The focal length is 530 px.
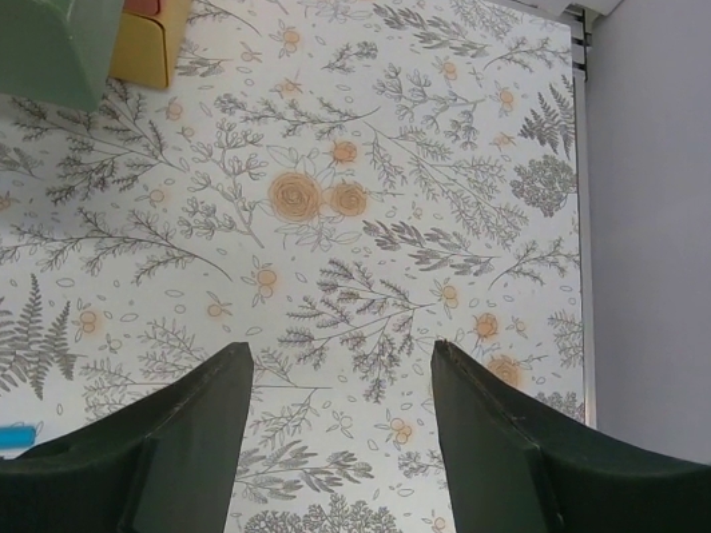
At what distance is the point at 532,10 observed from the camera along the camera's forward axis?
1.732 ft

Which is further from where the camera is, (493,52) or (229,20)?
(493,52)

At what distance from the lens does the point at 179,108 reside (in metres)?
0.384

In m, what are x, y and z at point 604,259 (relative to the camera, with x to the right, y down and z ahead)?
(0.223, -0.006, 0.474)

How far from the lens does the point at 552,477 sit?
0.063 meters

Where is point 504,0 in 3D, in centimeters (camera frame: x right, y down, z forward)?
(14.5, -25.9, 52.0)

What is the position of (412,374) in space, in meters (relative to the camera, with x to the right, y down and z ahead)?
(0.041, 0.078, 0.375)

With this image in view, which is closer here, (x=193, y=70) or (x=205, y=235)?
(x=205, y=235)

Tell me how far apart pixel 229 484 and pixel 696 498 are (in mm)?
101

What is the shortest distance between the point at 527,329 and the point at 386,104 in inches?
8.37

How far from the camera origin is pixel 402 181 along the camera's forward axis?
41.9 centimetres

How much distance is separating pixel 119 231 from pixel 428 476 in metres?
0.267

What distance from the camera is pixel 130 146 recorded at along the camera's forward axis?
1.199ft

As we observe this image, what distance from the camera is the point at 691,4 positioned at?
1.446 ft

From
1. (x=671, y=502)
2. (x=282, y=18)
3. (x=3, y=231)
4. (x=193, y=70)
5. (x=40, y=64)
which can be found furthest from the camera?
(x=282, y=18)

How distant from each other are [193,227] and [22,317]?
0.119 m

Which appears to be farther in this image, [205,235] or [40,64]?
[205,235]

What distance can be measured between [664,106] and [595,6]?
0.513ft

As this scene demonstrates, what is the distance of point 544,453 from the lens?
0.072 meters

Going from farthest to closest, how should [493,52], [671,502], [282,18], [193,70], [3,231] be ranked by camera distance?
[493,52] → [282,18] → [193,70] → [3,231] → [671,502]

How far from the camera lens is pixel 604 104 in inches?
20.36

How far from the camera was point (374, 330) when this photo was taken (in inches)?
14.84

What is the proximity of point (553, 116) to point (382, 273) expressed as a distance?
23.0 cm
